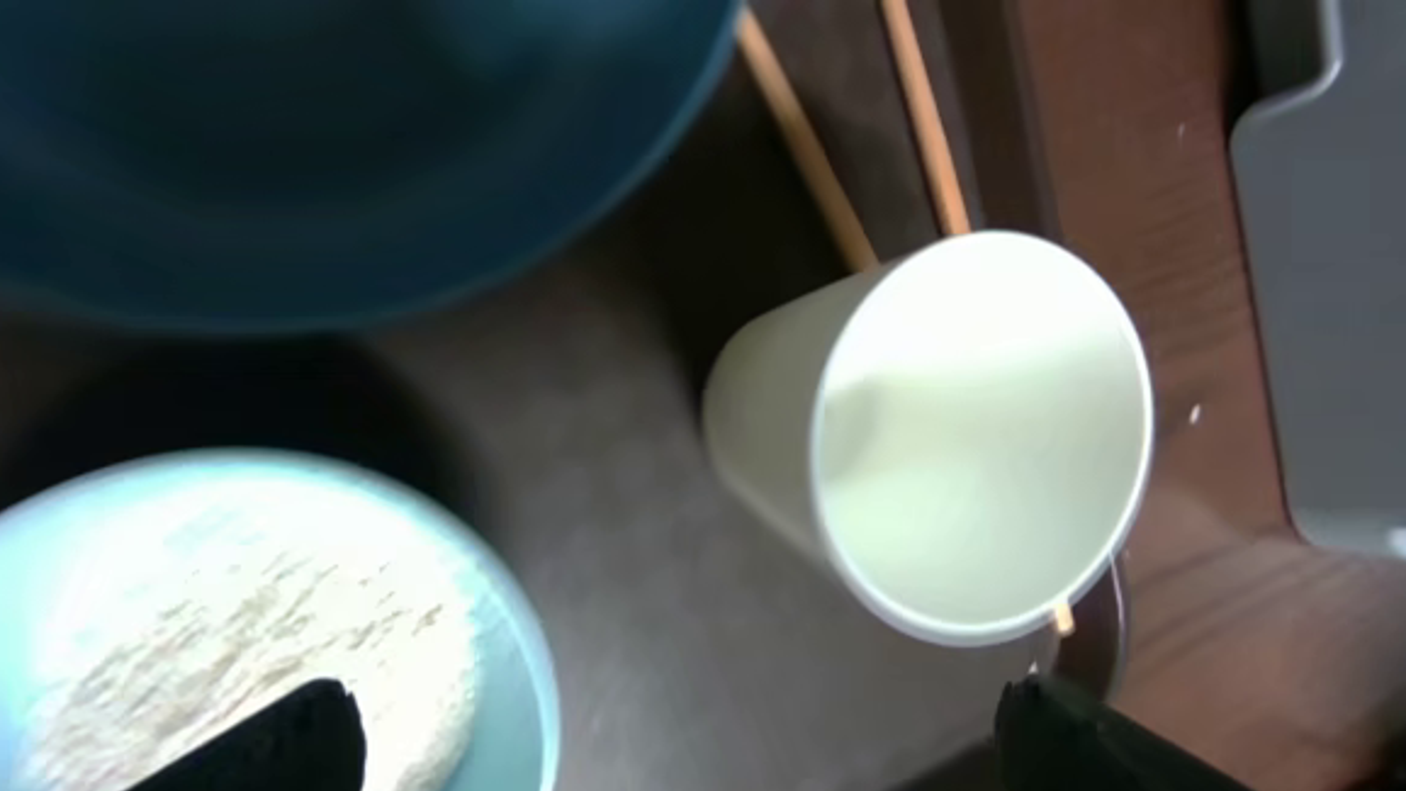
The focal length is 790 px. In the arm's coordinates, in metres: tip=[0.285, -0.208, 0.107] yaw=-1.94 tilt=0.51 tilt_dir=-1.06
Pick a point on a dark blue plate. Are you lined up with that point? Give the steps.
Dark blue plate: pixel (195, 166)
Going straight down, the gripper lands at: (518, 536)
Error right in the picture ≈ -0.071 m
Error up in the picture ≈ 0.086 m
Picture right, in the arm's axes = (cos(yaw), sin(yaw)) = (cos(-1.94), sin(-1.94)) = (-0.361, -0.933)
Picture up, in the arm's axes = (-sin(yaw), cos(yaw)) = (0.933, -0.361)
Move = error right × picture right + error up × picture up = -0.071 × (-0.361, -0.933) + 0.086 × (0.933, -0.361) = (0.106, 0.035) m
New position = tip + move = (0.285, -0.208) + (0.106, 0.035) = (0.391, -0.173) m
Length of the move = √(0.106² + 0.035²) = 0.112 m
Lined up (within 0.02 m)? 0.112 ≥ 0.02, so no
